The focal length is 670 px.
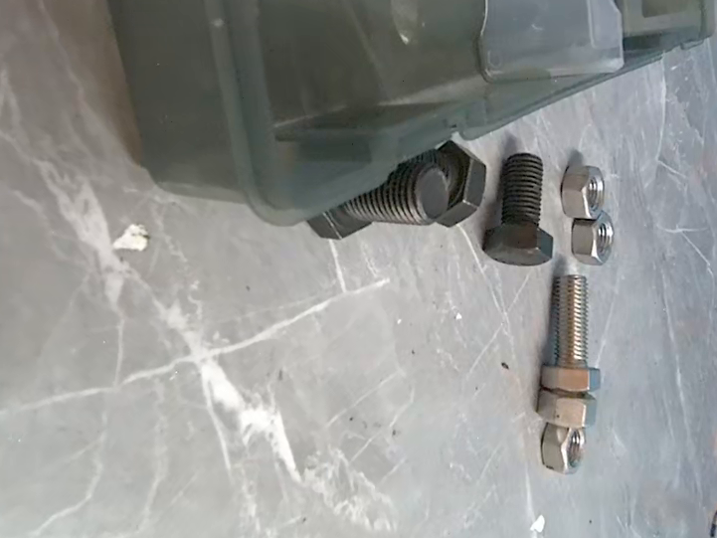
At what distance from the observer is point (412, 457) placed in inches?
9.61

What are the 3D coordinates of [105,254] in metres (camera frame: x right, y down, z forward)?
(-0.055, -0.004, 0.155)

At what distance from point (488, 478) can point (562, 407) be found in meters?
0.043

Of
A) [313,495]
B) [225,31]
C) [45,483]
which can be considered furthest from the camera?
[313,495]

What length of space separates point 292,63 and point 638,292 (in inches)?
11.82

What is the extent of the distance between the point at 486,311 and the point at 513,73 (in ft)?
0.296

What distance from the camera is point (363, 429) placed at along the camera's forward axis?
22.3cm

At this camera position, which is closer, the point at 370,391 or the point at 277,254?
the point at 277,254

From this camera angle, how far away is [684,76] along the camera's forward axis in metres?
0.439

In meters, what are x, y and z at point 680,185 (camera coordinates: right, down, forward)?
(0.228, -0.055, 0.447)

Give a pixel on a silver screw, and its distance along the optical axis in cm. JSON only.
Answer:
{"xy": [570, 335], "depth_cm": 30.3}

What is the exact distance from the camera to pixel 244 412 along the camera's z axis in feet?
0.613

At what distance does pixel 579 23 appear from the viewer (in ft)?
0.708

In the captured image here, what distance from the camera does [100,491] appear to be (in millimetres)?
161

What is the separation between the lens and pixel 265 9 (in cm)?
17.5

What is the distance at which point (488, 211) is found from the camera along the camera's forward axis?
0.266 metres

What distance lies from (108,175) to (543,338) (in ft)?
0.716

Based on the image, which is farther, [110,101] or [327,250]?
[327,250]
